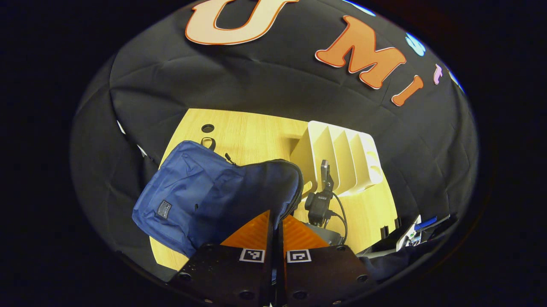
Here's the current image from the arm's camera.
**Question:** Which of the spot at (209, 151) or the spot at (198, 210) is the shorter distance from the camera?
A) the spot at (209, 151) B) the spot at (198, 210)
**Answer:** B) the spot at (198, 210)

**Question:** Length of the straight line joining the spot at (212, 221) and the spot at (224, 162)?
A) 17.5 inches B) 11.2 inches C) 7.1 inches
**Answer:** C) 7.1 inches

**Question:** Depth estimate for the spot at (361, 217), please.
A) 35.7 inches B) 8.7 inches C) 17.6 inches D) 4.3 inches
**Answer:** C) 17.6 inches

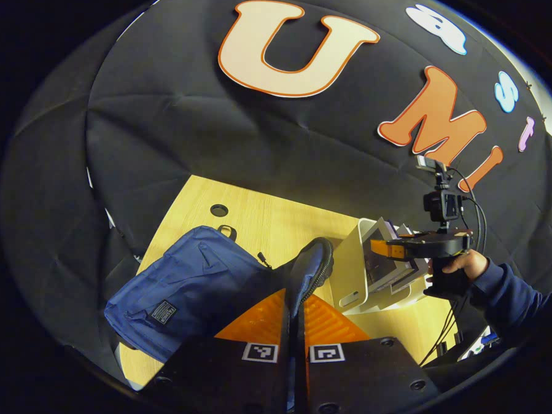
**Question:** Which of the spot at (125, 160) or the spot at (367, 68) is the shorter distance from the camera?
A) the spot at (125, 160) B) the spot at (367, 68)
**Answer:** B) the spot at (367, 68)

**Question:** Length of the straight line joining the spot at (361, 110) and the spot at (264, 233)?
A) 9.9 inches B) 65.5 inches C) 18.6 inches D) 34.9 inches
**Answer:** C) 18.6 inches

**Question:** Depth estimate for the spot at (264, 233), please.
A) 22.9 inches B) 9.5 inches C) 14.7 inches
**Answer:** A) 22.9 inches

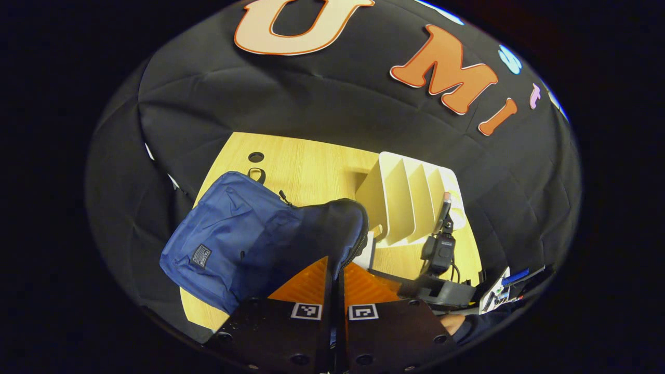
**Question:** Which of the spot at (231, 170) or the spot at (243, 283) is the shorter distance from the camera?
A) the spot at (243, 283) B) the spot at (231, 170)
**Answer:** A) the spot at (243, 283)

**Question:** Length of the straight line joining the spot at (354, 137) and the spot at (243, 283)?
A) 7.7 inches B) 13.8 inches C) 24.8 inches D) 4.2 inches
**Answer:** C) 24.8 inches

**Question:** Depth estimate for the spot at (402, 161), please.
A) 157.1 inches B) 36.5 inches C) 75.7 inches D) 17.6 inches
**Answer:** D) 17.6 inches

